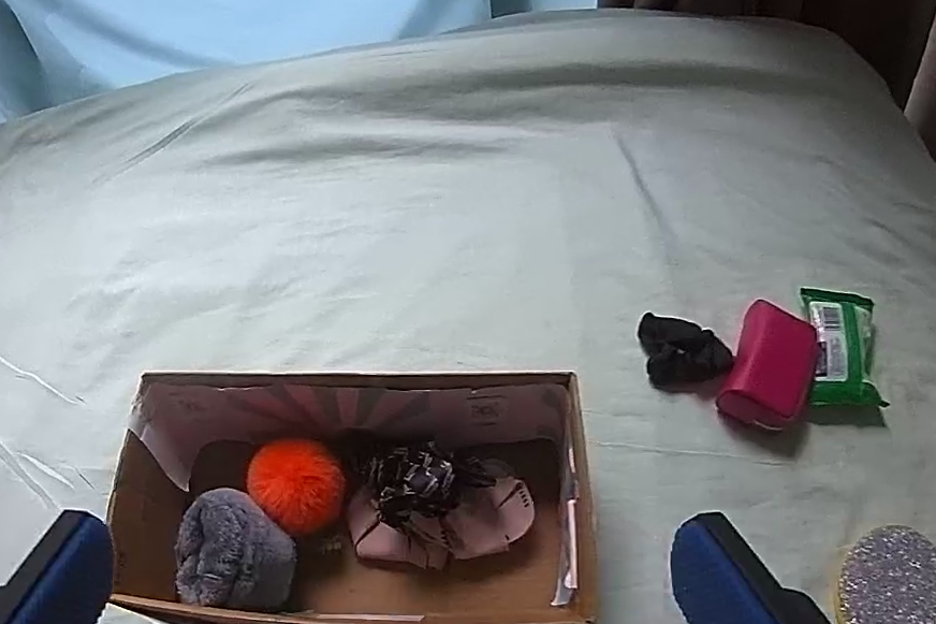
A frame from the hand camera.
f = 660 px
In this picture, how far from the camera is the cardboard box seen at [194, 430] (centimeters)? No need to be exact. 50 centimeters.
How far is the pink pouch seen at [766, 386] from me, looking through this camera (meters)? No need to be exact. 0.43 meters.
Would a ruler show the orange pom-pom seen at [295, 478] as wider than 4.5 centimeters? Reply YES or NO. YES.
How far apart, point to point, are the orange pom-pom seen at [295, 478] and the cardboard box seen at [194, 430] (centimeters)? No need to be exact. 11 centimeters.
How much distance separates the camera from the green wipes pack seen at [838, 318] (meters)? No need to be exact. 0.46 meters.
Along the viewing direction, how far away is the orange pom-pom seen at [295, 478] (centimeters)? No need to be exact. 44 centimeters.
